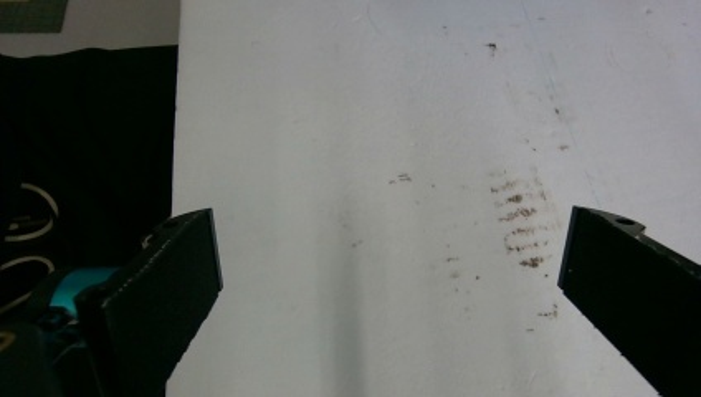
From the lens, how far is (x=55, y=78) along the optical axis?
0.347m

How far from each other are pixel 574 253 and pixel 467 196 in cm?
16.6

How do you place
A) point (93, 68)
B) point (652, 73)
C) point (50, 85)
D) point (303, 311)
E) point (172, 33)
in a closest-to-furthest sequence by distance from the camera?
point (303, 311) < point (652, 73) < point (50, 85) < point (93, 68) < point (172, 33)

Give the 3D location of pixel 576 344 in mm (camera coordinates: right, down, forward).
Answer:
(143, 93, 225)

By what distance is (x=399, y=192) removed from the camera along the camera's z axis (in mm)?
255

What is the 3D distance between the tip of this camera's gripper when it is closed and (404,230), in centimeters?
13.7

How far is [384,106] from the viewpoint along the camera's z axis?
27.7cm

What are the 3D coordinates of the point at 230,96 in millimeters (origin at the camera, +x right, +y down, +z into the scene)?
(-92, -78, 276)

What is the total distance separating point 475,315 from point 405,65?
0.195m

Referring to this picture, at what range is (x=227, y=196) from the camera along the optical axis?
0.250 meters

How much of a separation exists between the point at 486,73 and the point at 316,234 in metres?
0.189

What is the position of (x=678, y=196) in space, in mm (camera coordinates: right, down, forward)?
(241, -1, 262)

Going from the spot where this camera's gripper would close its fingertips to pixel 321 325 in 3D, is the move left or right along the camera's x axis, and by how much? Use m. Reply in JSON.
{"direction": "left", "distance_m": 0.027}

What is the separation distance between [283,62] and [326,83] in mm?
40

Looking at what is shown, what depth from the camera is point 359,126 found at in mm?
271

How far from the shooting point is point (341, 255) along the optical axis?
23.8 centimetres

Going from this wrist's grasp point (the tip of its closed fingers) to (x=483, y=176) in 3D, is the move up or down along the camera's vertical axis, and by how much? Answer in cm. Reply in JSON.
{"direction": "up", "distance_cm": 2.2}

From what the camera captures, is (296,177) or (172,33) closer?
(296,177)

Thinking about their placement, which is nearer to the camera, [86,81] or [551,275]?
[551,275]

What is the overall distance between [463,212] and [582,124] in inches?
4.93

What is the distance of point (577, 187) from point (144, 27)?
1266 mm

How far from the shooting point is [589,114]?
28.1 centimetres

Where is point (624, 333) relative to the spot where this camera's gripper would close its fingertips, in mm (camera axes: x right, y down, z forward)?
(51, 23, -35)

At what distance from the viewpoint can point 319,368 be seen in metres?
0.215

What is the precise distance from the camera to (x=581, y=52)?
30.1 centimetres

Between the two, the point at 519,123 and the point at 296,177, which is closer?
the point at 296,177

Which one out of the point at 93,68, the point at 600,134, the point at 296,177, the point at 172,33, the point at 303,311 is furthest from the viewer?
the point at 172,33
